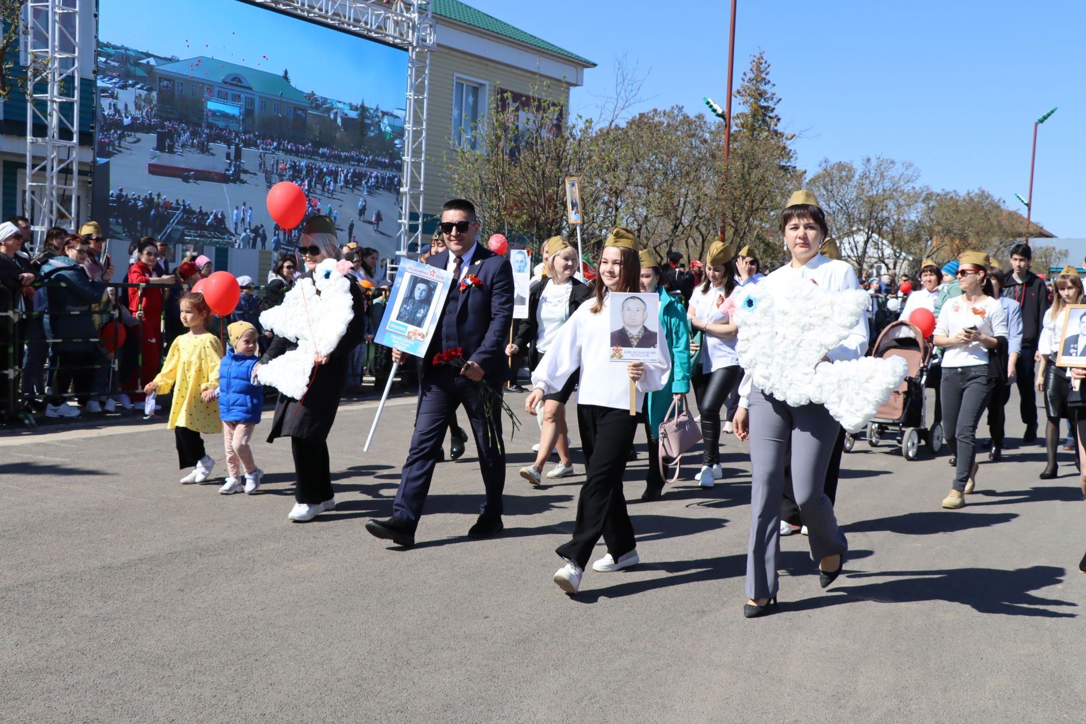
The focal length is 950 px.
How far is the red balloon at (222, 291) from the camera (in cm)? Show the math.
Endpoints: (212, 273), (231, 312)
Real size: about 34.1 cm
Size in pixels = sqrt((231 - 212)^2 + (312 - 273)^2) = 43 px
Distance = focal length * real size / size in pixels = 950 * 34.1 / 43 = 753.4 cm
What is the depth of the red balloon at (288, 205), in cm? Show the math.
Endpoints: (286, 181), (286, 229)
Real size: about 34.6 cm
Size in pixels = 229 - 181 = 48 px
Distance = focal length * real size / size in pixels = 950 * 34.6 / 48 = 684.8 cm
